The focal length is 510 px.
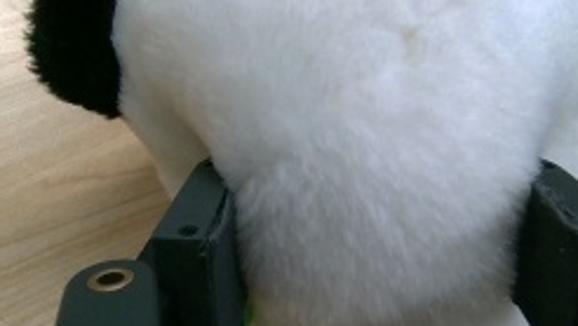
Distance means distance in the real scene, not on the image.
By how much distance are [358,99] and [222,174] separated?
0.03 metres

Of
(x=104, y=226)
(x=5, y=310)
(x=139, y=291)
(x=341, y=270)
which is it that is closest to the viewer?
(x=139, y=291)

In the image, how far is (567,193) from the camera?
7.7 centimetres

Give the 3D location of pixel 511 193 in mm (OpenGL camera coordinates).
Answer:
(36, -5, -80)

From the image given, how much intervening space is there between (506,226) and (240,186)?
0.04 m

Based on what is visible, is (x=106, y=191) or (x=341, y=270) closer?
(x=341, y=270)

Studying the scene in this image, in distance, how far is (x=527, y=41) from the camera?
0.10 meters

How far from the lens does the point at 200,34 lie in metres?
0.10

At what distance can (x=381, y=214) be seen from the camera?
0.301 ft

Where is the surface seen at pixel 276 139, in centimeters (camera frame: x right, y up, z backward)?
(-0.2, 0.4, -8.3)

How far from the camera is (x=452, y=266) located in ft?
0.26

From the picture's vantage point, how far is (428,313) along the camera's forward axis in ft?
0.29

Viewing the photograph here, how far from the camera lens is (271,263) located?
0.09m

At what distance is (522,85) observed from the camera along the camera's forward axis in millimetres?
94

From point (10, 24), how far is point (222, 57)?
0.14 meters

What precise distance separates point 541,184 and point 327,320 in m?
0.05

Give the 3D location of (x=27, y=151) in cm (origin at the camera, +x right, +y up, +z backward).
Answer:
(-8.3, 0.4, -16.7)

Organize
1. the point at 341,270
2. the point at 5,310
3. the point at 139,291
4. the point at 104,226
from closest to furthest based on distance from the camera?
the point at 139,291 < the point at 341,270 < the point at 5,310 < the point at 104,226

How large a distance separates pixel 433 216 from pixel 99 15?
0.301 ft

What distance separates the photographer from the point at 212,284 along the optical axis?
7.6 centimetres

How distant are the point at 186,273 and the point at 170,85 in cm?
3.6

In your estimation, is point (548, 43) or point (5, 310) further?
point (5, 310)

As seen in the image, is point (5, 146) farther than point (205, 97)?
Yes
